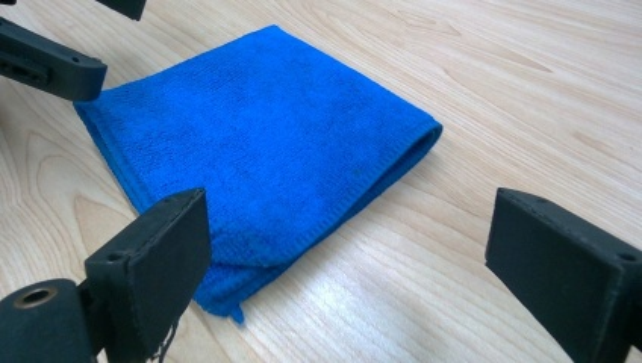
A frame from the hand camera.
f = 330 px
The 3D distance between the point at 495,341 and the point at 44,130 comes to 27.4 centimetres.
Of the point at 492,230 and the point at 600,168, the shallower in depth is the point at 492,230.
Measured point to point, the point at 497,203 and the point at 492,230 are 0.8 centimetres apart.
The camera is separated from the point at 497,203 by 9.0 centimetres.
